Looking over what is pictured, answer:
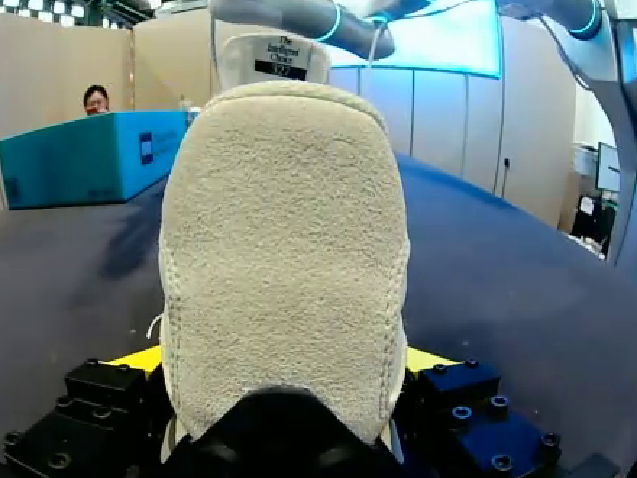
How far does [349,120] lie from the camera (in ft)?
0.266

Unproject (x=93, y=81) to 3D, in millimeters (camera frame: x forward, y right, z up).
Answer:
(1800, -1854, 1328)

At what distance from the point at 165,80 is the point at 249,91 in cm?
276.8

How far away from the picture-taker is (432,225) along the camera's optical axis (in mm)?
354

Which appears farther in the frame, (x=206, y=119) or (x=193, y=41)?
(x=193, y=41)

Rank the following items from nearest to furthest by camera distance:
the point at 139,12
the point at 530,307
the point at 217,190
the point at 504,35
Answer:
the point at 217,190, the point at 530,307, the point at 504,35, the point at 139,12

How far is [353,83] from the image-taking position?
1986 millimetres

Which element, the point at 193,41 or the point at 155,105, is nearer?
the point at 193,41

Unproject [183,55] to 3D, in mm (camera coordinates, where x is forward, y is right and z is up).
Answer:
(2054, -1099, 1546)

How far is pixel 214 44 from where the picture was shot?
1945 mm

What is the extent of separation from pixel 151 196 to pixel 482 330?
469mm

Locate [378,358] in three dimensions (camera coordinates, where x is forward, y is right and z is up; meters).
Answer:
(0.080, 0.017, -0.033)

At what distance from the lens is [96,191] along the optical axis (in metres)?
0.381

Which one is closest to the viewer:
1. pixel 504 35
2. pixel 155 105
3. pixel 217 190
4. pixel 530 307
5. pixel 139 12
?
pixel 217 190

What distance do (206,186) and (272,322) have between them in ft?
0.130

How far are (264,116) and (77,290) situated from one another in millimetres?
217

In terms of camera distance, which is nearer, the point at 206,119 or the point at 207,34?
the point at 206,119

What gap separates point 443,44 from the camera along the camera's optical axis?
133.8 cm

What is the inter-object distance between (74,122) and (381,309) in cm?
49.1

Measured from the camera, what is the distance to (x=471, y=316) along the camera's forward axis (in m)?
0.188

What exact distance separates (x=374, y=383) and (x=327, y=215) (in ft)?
0.161

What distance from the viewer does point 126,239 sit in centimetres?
27.7

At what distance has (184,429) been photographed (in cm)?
7.4
